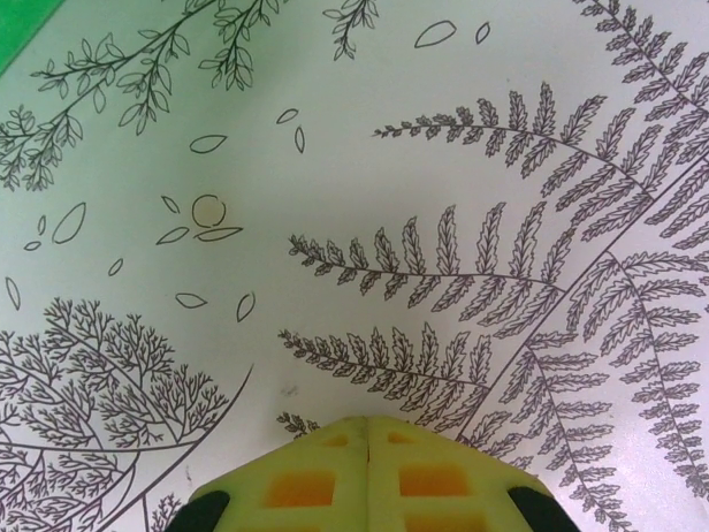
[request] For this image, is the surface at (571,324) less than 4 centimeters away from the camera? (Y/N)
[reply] N.
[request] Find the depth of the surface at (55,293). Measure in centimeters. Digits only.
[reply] 10.1
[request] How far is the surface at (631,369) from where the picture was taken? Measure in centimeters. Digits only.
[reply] 8.9
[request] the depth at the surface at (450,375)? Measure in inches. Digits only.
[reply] 3.6
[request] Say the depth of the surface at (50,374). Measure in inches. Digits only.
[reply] 4.0
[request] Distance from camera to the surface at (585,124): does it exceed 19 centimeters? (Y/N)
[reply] N.
